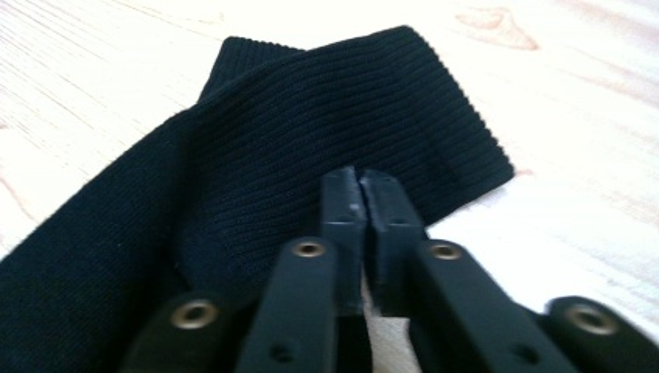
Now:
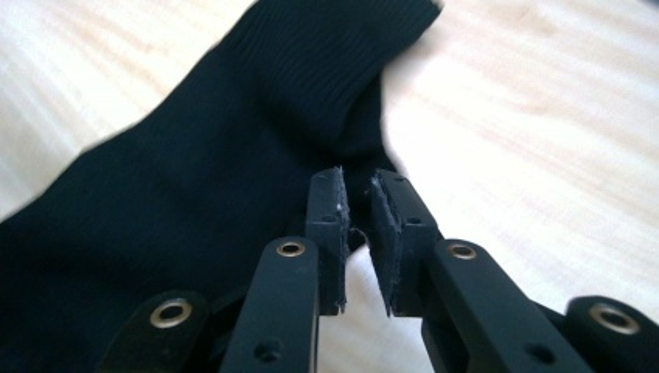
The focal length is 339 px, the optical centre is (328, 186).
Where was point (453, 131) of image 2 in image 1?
hidden
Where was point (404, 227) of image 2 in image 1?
on the gripper
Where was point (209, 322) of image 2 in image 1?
on the gripper
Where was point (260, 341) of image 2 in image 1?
on the gripper
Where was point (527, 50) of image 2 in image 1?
[505, 77]
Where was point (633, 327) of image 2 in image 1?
on the gripper
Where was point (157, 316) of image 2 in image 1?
on the gripper
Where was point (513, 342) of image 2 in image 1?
on the gripper
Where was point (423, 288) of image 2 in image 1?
on the gripper
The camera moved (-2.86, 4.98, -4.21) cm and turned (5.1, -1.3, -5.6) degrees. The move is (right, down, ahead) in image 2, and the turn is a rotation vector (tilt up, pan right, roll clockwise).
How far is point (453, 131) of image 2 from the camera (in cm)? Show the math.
Match in image 1: hidden, so can't triangulate
Estimated depth ≈ 15.8 cm
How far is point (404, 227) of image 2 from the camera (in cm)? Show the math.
Match in image 1: it moves with the camera, so can't triangulate
Estimated depth ≈ 7.2 cm
